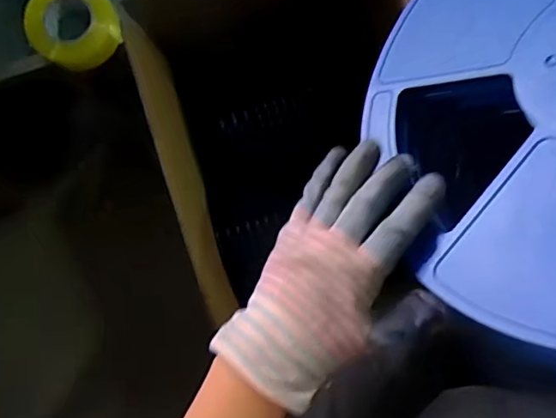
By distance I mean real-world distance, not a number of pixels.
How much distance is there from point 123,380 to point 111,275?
30.6 centimetres

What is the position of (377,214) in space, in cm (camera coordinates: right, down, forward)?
(6.4, 0.3, 32.1)

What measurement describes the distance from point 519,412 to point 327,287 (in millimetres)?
123

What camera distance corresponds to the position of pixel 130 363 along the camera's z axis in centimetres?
145.7

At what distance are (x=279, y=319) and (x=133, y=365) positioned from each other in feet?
4.19

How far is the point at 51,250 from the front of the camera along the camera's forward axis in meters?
1.29

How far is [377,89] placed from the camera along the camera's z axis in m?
0.39

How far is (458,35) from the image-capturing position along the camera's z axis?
0.35 meters

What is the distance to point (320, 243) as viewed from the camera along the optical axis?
0.32 m

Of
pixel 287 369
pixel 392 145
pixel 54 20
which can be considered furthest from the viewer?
pixel 54 20

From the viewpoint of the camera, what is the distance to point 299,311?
12.38 inches

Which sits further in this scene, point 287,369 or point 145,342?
point 145,342

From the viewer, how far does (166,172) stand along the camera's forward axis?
26.02 inches

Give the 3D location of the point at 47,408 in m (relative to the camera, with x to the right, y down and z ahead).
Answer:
(-0.604, 0.522, 1.333)

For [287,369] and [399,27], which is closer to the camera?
[287,369]

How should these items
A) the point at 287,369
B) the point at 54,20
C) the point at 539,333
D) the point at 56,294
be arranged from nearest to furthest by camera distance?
the point at 539,333, the point at 287,369, the point at 54,20, the point at 56,294

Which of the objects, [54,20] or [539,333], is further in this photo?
[54,20]

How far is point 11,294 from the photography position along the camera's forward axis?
125.5 cm

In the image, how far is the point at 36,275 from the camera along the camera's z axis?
1.27 metres

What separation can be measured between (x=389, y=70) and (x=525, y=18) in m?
0.10

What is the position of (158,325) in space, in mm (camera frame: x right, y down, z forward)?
(-361, 352, 1524)

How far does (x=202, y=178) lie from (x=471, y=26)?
63.1 centimetres

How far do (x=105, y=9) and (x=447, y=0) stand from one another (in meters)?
0.61
